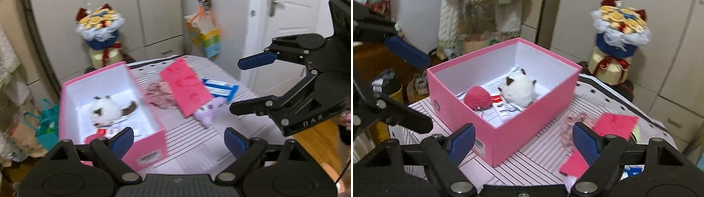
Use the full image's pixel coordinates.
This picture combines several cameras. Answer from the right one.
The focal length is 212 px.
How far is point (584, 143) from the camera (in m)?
0.11
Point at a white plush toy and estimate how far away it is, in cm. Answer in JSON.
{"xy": [517, 91], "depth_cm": 47.3}
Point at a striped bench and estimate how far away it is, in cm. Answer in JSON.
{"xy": [543, 154], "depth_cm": 40.0}
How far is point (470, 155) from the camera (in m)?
0.37
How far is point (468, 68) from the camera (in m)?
0.48
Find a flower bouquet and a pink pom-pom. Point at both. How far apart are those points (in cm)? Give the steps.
Flower bouquet: pixel (620, 40), depth ≈ 76.5 cm
Pink pom-pom: pixel (477, 98), depth ≈ 45.9 cm
Gap across the image ≈ 52.5 cm
Depth gap = 76.5 - 45.9 = 30.6 cm
Total distance = sqrt(gap across the image^2 + depth gap^2) = sqrt(52.5^2 + 30.6^2) = 60.8 cm
